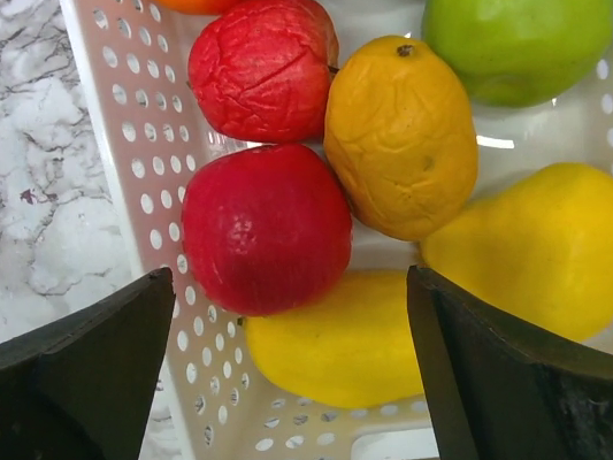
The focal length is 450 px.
Between point (214, 119) and point (51, 426), the object deeper in the scene is point (214, 119).
From where the picture was taken, the tray @ (123, 91) is about 18 centimetres away.
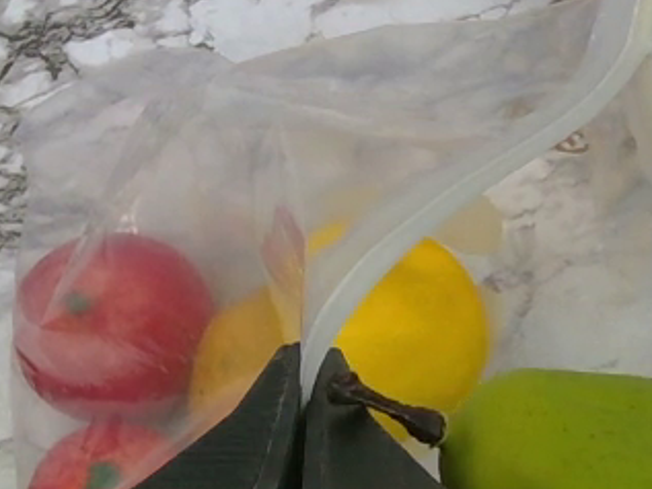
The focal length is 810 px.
Between point (311, 428) and point (99, 95), the object deeper in the scene is point (99, 95).
From where the picture was taken, point (525, 171) is about 37 centimetres away.
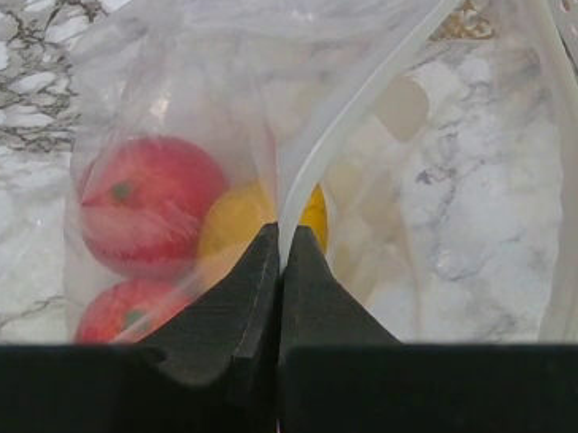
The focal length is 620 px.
From where the picture was taken, point (543, 251) is about 36 centimetres away.
